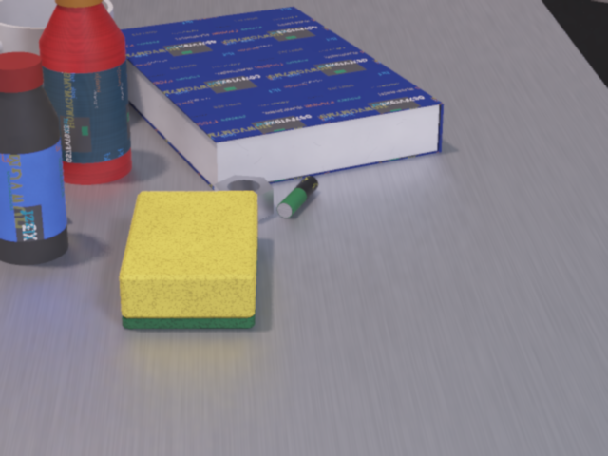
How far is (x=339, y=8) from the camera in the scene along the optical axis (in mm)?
1237

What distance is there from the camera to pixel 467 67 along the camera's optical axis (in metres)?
1.095

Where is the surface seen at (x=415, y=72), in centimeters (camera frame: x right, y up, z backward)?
(8.7, 12.1, -108.5)

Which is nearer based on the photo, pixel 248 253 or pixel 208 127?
pixel 248 253

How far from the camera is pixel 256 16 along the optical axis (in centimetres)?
109.6

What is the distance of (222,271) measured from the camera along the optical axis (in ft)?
2.358

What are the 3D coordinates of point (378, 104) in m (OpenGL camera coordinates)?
(0.049, 0.082, -0.924)

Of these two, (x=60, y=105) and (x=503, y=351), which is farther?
(x=60, y=105)

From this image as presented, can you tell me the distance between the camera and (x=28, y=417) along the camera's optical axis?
65.4 centimetres

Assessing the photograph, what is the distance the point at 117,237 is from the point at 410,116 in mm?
221

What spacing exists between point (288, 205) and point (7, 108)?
0.599ft

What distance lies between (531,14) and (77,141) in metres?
0.501

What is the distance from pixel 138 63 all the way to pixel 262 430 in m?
0.422

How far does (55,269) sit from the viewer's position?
78.8cm

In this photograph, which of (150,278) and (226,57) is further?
(226,57)

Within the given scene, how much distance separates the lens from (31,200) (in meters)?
0.776

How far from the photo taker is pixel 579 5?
4.328m
